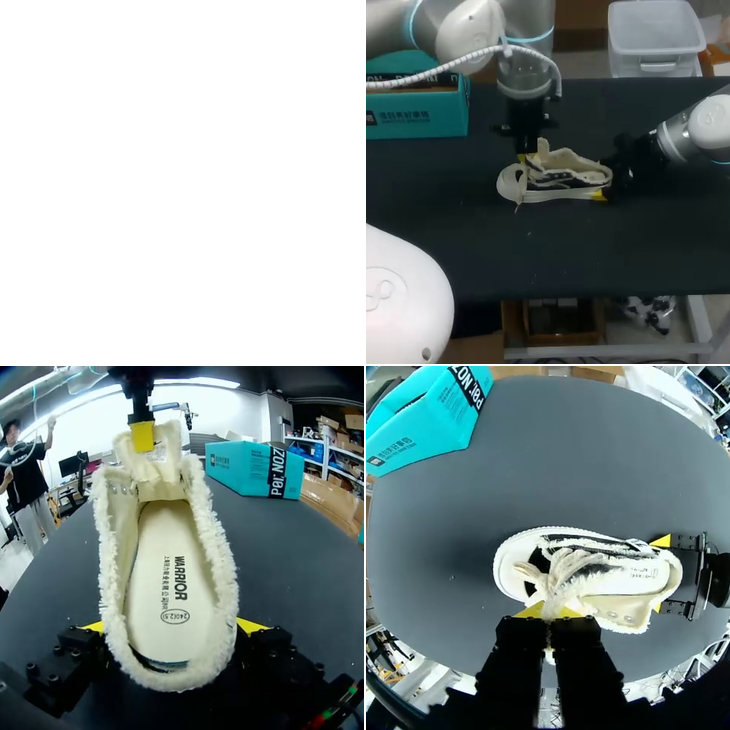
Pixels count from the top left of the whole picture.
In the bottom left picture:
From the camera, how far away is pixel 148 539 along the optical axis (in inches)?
5.40

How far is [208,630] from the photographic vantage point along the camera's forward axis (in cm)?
7.4

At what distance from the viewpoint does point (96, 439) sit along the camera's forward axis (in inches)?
89.84

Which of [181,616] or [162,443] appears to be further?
[162,443]

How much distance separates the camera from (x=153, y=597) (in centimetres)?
9.4

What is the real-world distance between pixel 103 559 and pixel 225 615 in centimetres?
7.0

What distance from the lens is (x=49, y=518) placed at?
113.7cm

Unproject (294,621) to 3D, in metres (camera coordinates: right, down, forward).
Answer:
(0.099, 0.061, 0.102)

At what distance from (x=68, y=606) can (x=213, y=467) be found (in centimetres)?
58.5

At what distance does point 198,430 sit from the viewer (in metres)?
2.554

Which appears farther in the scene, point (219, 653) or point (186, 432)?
point (186, 432)

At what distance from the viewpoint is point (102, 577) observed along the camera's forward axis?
7.6 centimetres

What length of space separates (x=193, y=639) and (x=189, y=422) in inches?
110.74

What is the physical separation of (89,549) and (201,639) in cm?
20.0

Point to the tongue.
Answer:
(148, 462)

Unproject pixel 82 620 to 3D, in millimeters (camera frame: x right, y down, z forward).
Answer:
(-88, 63, 110)

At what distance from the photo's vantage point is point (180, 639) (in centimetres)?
7.2
